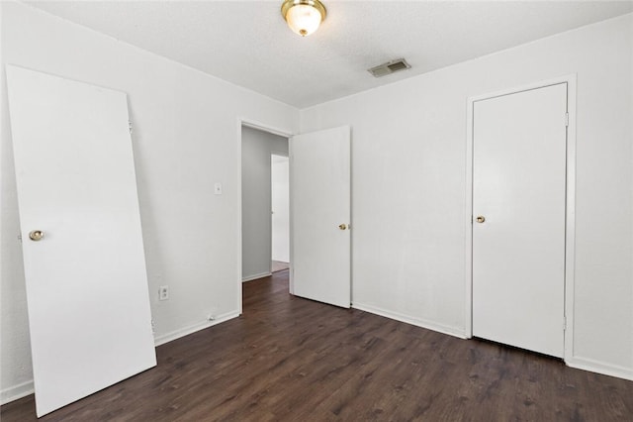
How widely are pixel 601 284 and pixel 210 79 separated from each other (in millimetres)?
3680

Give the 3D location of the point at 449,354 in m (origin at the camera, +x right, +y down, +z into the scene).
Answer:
(1.08, 1.16, 2.40)

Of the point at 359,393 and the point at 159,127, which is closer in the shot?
the point at 359,393

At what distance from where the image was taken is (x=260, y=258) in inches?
194

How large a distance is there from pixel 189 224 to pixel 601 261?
130 inches

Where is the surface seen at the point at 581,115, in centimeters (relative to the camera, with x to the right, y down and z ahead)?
(195, -70, 218)

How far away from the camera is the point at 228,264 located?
3102mm

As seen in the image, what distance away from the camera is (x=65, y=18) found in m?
2.03

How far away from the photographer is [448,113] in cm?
278

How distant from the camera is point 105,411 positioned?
1.73 m

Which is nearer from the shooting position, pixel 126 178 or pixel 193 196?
pixel 126 178

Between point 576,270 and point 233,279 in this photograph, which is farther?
point 233,279

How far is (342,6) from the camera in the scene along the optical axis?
73.7 inches

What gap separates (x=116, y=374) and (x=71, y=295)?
0.62 meters

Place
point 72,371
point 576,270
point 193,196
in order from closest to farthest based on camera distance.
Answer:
point 72,371, point 576,270, point 193,196

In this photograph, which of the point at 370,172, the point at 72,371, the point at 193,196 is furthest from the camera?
the point at 370,172

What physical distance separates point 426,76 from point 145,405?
345 cm

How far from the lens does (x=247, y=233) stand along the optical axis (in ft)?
15.5

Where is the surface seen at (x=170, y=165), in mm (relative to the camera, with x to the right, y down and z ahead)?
(-1297, -400, 2629)

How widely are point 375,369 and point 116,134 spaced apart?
8.54 ft

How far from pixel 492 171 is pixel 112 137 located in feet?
10.0

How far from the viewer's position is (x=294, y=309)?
3.39m

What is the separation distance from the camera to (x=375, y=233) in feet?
10.8
